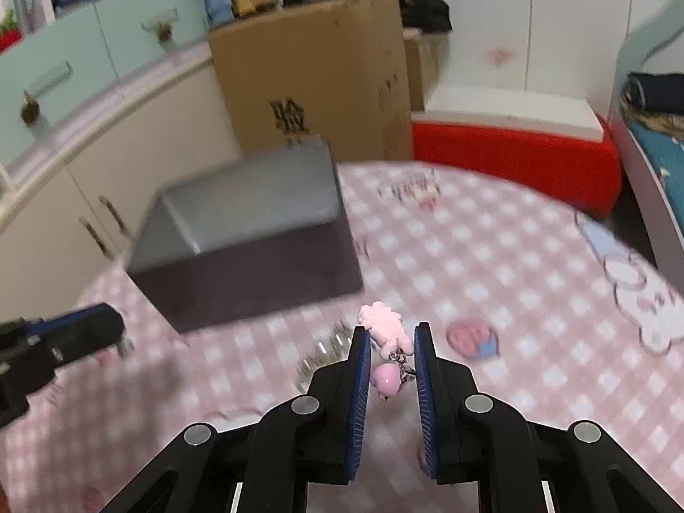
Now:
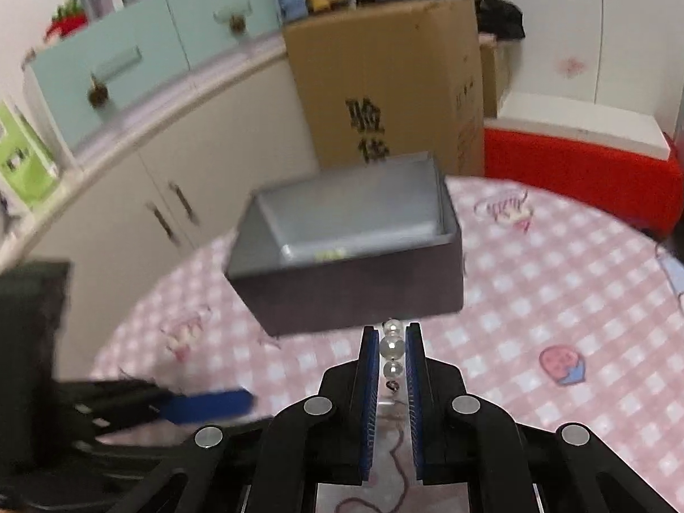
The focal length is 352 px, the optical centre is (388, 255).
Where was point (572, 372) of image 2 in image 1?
[484, 347]
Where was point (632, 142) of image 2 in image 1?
[563, 126]
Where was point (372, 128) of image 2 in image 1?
[297, 128]
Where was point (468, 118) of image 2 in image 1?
[393, 113]
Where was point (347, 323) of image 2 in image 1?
[250, 313]
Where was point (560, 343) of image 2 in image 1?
[470, 319]
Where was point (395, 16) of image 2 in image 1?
[314, 15]
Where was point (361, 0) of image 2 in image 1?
[288, 2]
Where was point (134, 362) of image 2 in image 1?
[63, 371]
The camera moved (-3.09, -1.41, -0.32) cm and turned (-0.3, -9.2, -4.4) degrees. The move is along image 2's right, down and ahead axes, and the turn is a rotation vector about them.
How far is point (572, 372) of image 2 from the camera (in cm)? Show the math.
Match in image 1: (484, 347)
Lens distortion: too large to triangulate
Estimated depth ≈ 18.3 cm
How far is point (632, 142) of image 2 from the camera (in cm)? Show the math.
Match in image 1: (563, 126)
Lens distortion: too large to triangulate
Estimated depth ≈ 92.1 cm
